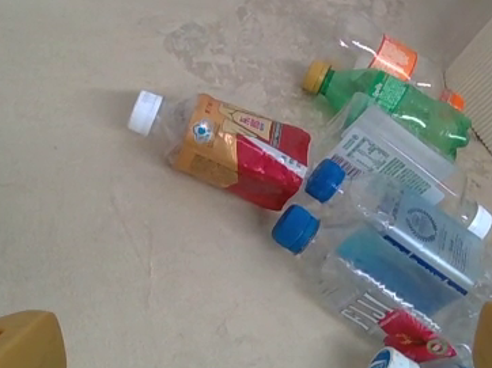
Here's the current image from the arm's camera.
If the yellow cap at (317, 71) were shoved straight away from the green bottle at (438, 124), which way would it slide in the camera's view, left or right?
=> left
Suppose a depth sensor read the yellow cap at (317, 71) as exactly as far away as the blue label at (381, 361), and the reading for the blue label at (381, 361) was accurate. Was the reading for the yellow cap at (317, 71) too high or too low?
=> too low
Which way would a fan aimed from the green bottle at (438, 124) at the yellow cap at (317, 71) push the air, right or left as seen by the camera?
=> left
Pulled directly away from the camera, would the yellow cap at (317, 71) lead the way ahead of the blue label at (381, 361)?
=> yes
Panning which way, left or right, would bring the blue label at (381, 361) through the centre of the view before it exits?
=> right
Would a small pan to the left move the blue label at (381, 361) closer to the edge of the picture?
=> yes
